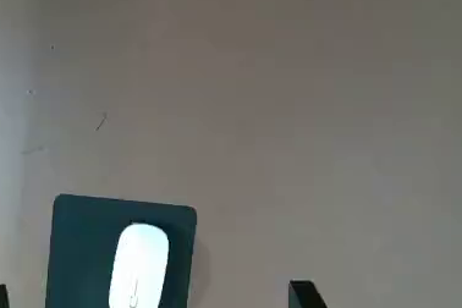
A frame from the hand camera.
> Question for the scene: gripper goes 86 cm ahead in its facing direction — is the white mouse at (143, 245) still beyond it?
No
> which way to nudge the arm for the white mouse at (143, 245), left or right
left
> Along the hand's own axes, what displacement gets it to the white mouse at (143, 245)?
3.1 cm left, 12.4 cm down and 34.9 cm forward
